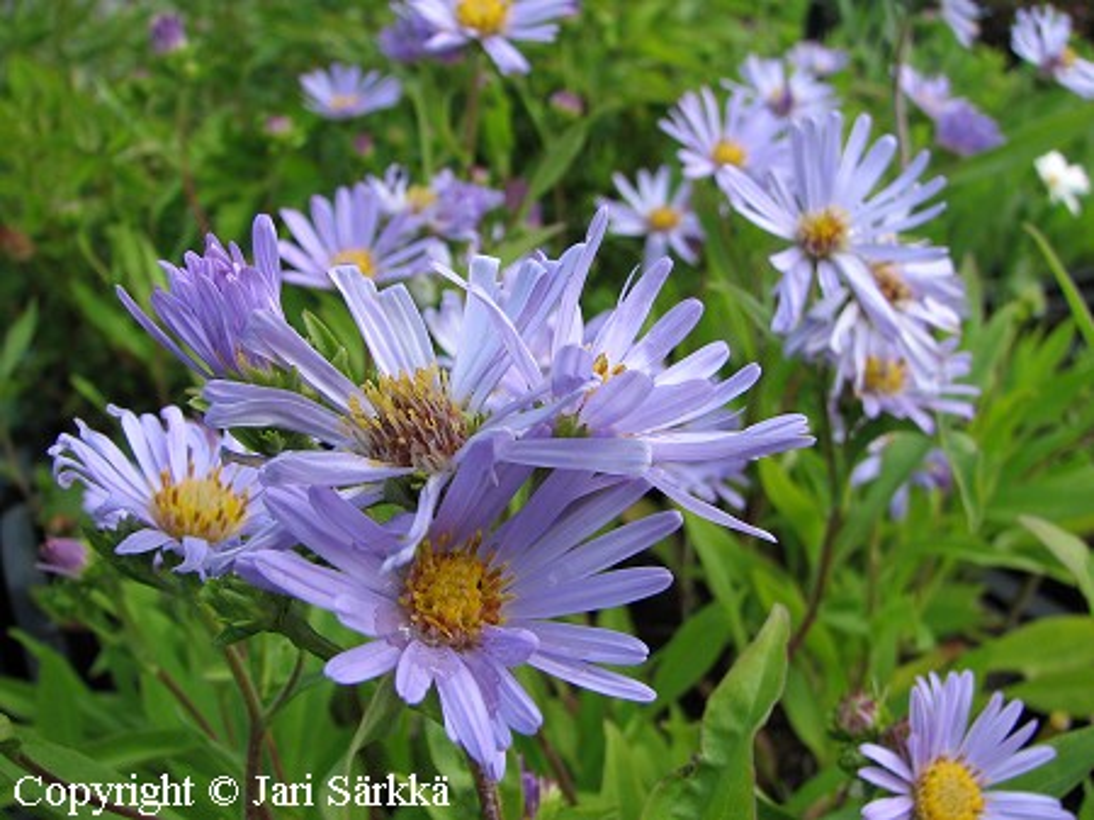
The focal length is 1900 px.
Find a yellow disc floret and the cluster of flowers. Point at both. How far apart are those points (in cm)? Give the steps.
Yellow disc floret: at (409, 419), depth: about 18.0 cm
Cluster of flowers: at (431, 463), depth: about 17.7 cm
Gap across the image: about 0.5 cm
Depth gap = 18.0 - 17.7 = 0.3 cm
Straight-line distance = sqrt(gap across the image^2 + depth gap^2) = sqrt(0.5^2 + 0.3^2) = 0.6 cm
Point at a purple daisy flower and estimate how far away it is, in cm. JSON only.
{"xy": [482, 594], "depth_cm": 18.1}
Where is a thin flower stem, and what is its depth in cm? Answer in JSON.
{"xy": [827, 536], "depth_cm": 31.1}
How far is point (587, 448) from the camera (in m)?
0.17
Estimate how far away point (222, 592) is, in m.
0.18
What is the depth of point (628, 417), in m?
0.18
